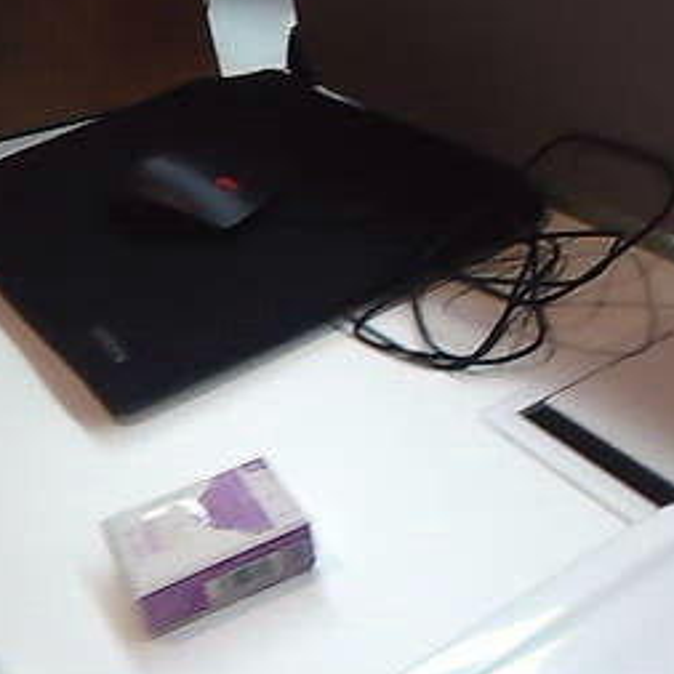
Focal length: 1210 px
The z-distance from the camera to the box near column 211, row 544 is 47.3 cm.
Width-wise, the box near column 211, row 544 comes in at 7.5 cm.
